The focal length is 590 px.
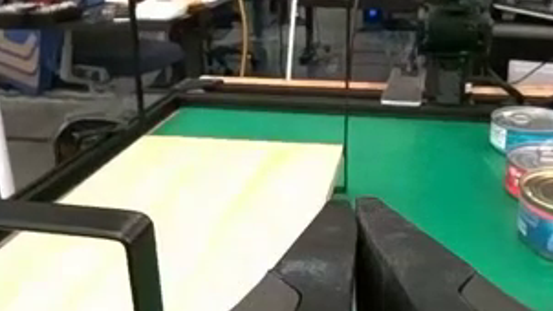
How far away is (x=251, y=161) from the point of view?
51.4 centimetres

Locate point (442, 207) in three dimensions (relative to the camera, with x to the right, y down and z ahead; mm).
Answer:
(147, 46, 522)

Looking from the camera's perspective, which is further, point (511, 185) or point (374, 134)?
point (374, 134)

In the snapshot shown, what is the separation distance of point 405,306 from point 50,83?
329.1 cm

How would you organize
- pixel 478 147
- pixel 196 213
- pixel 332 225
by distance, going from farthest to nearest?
pixel 478 147 > pixel 196 213 > pixel 332 225

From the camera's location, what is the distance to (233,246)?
0.386 m

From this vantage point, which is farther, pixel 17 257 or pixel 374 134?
pixel 374 134

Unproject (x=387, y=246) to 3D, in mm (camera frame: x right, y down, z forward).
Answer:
(16, 13, 85)

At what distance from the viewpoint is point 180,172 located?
0.497 m

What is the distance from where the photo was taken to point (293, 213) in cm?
42.3

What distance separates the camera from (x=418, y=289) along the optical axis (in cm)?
7.2

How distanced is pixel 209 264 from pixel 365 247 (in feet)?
0.939

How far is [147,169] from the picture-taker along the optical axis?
1.667ft

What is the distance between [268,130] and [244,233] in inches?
13.04

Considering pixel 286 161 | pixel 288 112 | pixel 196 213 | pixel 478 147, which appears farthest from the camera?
pixel 288 112

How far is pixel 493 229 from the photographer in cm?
48.1

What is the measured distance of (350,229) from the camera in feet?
0.301

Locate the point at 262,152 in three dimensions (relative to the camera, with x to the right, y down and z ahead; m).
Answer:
(-0.012, -0.003, 0.537)

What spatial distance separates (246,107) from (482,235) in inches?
16.49

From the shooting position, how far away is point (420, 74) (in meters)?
0.860

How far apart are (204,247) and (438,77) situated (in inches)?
18.44

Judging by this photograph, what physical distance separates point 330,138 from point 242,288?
1.230 feet

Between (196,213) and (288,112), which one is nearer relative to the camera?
(196,213)
